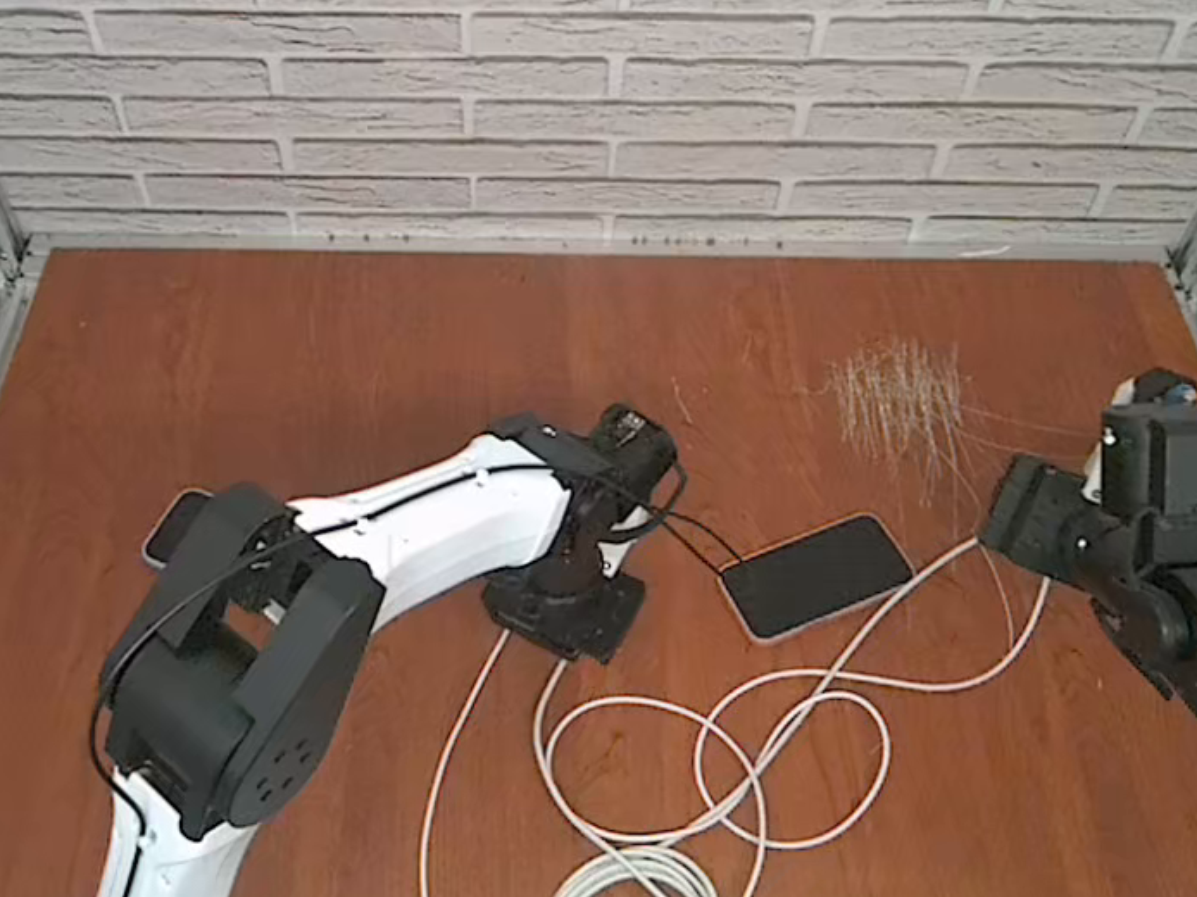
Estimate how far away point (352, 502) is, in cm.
60.2
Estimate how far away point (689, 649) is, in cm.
96.3
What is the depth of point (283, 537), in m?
0.57
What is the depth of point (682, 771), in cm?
90.2
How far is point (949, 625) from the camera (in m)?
0.98
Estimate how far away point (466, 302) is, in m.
1.19
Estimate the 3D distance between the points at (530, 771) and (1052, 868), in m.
0.37
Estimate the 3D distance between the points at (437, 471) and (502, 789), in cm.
33.8
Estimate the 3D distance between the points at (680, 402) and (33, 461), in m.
0.56
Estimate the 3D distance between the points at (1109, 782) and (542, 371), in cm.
55.6
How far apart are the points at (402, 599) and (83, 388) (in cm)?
64.3
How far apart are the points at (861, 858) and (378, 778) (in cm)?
34.4
